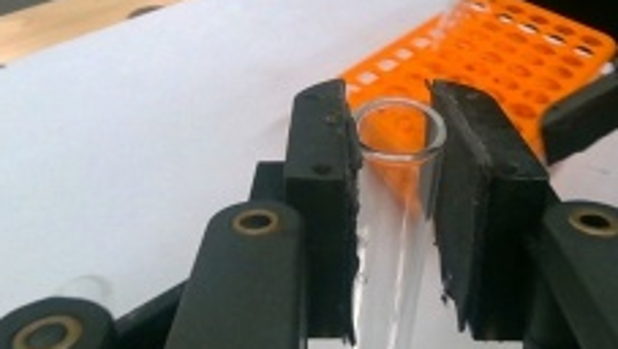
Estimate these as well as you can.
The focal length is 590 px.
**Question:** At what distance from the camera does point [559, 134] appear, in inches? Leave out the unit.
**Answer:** 8.7

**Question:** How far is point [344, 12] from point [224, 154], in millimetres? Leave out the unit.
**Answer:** 226

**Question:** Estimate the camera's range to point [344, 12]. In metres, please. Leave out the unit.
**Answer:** 0.543

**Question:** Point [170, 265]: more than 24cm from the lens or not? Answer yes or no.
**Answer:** yes

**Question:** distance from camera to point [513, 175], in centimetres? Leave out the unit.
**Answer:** 7.8

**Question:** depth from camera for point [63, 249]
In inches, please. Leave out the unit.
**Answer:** 12.7

